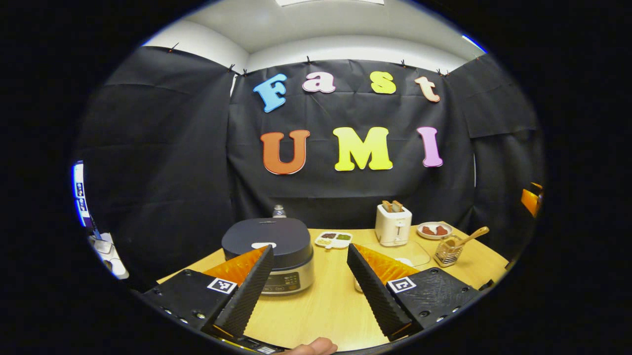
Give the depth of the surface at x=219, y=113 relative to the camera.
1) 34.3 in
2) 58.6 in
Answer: 1
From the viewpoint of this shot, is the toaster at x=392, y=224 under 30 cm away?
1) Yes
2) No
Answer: 2
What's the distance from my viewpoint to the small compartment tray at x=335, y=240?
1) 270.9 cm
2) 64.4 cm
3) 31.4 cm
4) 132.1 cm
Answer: 2
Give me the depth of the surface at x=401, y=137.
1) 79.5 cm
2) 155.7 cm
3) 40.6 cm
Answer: 1
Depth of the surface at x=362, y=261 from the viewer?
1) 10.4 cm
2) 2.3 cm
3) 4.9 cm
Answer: 1
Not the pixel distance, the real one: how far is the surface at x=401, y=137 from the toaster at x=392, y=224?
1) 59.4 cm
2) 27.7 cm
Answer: 1
